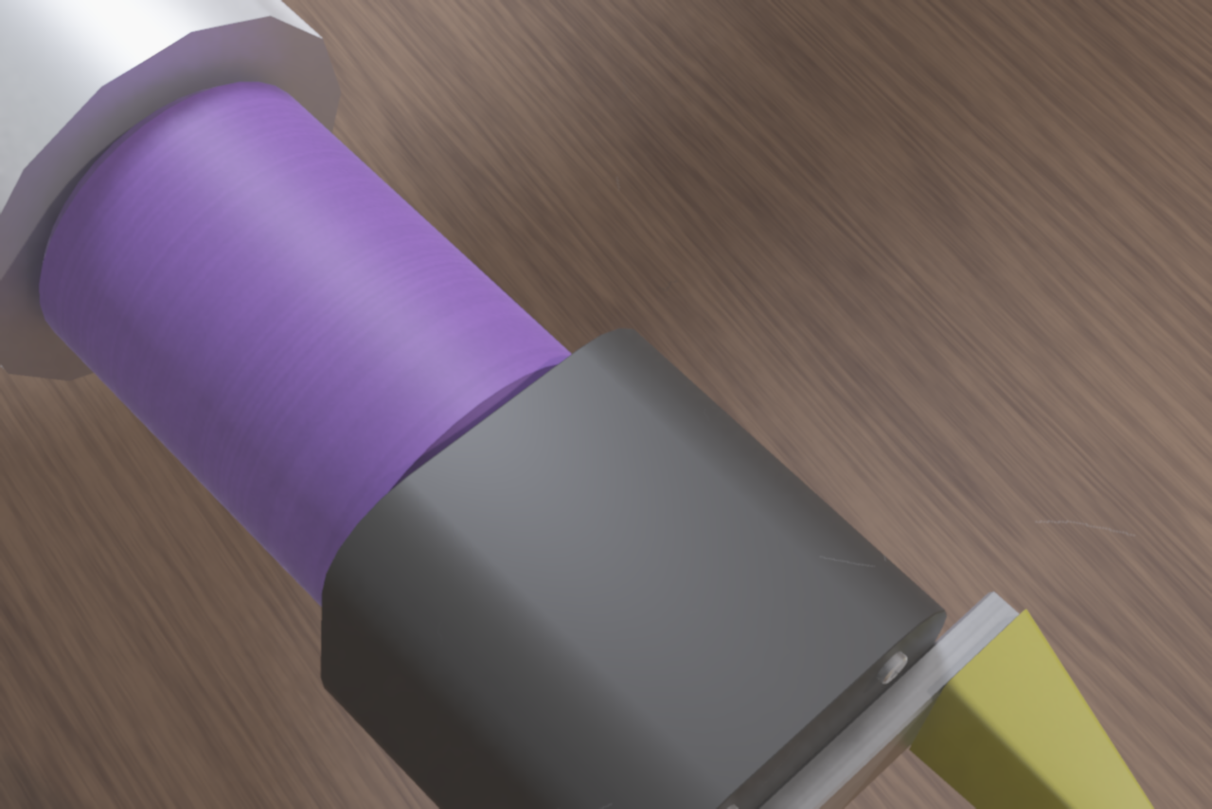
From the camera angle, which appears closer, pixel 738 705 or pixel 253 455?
pixel 738 705

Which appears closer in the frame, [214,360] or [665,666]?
[665,666]

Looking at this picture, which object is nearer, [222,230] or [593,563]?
[593,563]

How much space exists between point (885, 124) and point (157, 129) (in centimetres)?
23.8

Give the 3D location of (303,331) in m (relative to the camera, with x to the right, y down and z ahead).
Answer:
(-0.044, -0.011, 0.316)

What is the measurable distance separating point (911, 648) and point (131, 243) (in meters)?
0.13

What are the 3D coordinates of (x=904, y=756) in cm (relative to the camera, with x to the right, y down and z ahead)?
(5.9, 6.9, 42.8)

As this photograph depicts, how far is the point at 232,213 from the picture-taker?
32.4cm

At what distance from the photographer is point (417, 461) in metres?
0.31

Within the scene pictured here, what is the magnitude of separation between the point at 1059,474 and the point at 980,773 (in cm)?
15.9

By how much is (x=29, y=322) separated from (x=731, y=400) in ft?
0.57

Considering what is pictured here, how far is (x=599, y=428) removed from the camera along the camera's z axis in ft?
1.01

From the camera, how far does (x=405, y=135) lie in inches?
20.51

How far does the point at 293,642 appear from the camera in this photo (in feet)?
1.45

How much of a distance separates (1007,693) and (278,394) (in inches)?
4.49

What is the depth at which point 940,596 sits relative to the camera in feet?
1.47

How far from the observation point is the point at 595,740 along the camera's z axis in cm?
28.5

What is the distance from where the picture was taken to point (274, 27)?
345 mm

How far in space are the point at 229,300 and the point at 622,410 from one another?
61 mm

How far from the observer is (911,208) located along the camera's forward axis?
50.9 cm

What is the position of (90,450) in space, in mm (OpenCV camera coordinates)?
(-111, 10, 468)
